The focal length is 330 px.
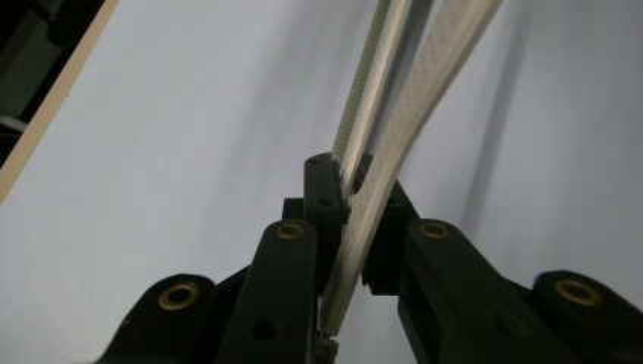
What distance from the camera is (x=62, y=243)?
242mm

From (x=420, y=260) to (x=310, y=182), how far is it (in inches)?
1.68

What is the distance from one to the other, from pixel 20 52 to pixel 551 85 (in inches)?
69.13

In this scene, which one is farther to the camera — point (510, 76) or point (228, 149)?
point (228, 149)

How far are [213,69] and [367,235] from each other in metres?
0.204

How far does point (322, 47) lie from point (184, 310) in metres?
0.178

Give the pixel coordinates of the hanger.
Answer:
(379,152)

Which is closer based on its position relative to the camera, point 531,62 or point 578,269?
point 578,269

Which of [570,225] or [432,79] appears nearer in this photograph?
[432,79]

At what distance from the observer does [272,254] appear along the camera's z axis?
68mm

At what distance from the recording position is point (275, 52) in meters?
0.214

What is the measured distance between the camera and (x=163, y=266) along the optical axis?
19.4 centimetres

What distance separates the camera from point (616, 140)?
0.124m

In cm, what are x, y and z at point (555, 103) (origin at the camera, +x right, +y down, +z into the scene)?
(9.8, -3.3, 13.7)

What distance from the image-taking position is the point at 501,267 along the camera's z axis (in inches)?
4.94

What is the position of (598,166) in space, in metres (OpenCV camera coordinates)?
(0.105, -0.006, 0.124)

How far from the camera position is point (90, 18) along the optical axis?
89.0 centimetres

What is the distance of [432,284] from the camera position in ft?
0.204
